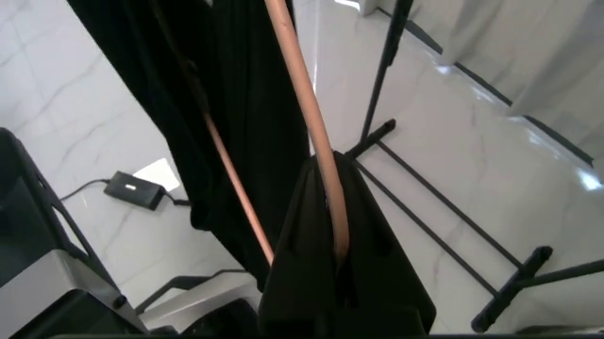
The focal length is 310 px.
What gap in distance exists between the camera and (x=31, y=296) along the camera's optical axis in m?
0.283

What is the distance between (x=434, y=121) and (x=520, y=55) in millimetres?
427

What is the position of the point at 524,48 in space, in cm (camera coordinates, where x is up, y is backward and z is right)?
(48.7, -122.5, 92.1)

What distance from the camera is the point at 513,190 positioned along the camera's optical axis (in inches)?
46.43

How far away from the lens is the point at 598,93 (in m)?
1.103

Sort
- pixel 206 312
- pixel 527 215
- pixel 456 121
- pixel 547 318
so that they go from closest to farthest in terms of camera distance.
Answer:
pixel 206 312
pixel 547 318
pixel 527 215
pixel 456 121

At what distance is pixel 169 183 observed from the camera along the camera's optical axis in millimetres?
1185

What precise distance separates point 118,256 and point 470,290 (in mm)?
1213

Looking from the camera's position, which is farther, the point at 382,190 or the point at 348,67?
the point at 348,67

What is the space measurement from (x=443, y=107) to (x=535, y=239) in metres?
0.642

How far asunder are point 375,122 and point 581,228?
861 mm

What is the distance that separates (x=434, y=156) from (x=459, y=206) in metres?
0.226

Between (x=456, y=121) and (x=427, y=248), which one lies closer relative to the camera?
(x=427, y=248)

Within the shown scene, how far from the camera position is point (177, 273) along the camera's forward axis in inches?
40.34

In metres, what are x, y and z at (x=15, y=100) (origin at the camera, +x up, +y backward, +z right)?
(0.307, -1.372, -1.287)

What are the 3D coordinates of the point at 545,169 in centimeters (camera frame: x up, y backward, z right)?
(-0.9, -122.0, 100.7)

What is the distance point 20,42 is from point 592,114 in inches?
102.89

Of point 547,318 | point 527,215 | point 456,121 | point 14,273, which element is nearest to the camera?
point 14,273

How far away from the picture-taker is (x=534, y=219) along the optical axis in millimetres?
1122

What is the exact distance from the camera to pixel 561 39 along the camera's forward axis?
1.080 m

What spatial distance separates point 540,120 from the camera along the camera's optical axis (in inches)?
51.02

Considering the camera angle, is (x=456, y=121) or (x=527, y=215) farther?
(x=456, y=121)

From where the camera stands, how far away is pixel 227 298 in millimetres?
775
